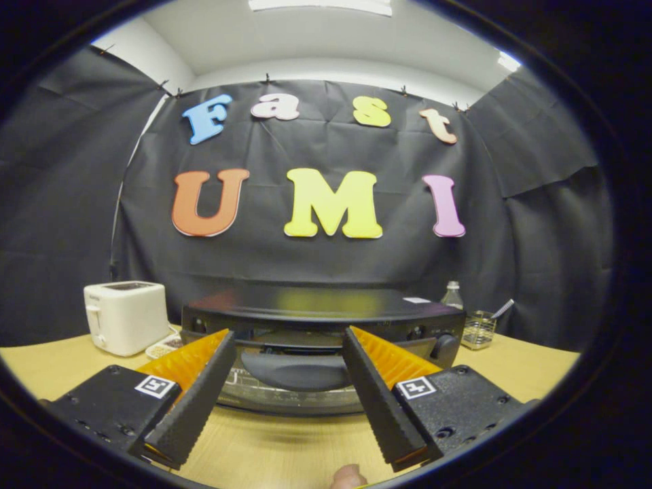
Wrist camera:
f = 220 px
In camera coordinates, the spot at pixel x=237, y=265 has a depth of 26.0 in.
The vector from the spot at pixel x=424, y=140 to the spot at pixel x=360, y=109 has a length of 14.5 in.
In camera coordinates, the spot at pixel x=424, y=140 has a depth of 35.2 in.
